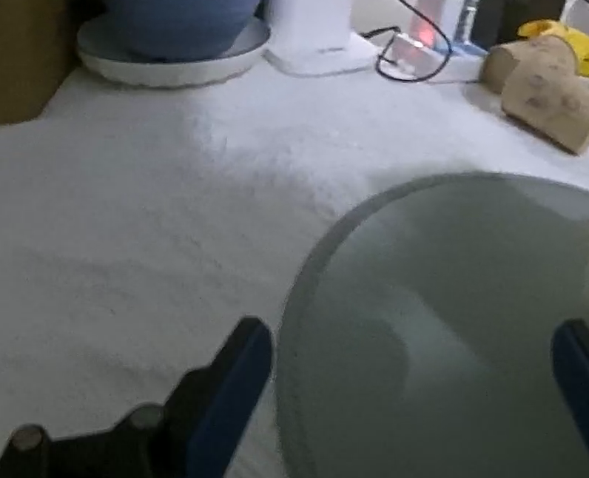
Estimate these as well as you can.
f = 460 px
Question: How far is pixel (184,392) from me, looking through this camera?
Answer: About 3.5 inches.

Question: Give the depth of pixel (437,10) relative to the camera.
Answer: About 15.0 inches.

Question: Tell me which of pixel (357,306) and pixel (371,29) is more distant from the lens.
Answer: Pixel (371,29).

Question: Of pixel (99,60) and pixel (354,378), which has the smaller depth?
Answer: Pixel (354,378).

Question: I need the actual distance from pixel (357,306) to pixel (371,29), not the on-screen one.
Answer: About 15.7 inches.

Question: Can you tell how far pixel (442,129) is from the camera?
Answer: About 13.1 inches.

Question: Between pixel (184,392) and pixel (99,60), what's the distance?
Answer: About 11.9 inches.

